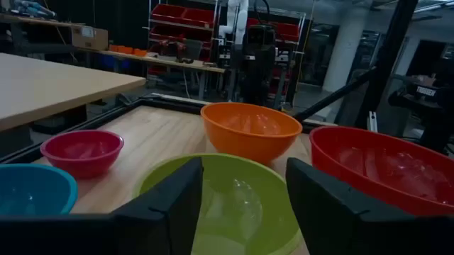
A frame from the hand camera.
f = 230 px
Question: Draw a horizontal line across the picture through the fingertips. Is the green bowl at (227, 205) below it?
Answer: yes

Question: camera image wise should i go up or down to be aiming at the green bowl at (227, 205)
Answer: down

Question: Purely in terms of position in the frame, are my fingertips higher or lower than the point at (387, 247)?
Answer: higher

